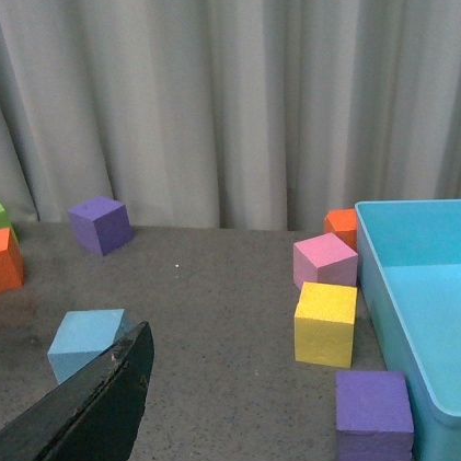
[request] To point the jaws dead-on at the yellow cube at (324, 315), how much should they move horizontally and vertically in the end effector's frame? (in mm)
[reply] right 28 mm; down 217 mm
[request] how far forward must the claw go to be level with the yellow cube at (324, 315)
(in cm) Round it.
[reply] approx. 26 cm
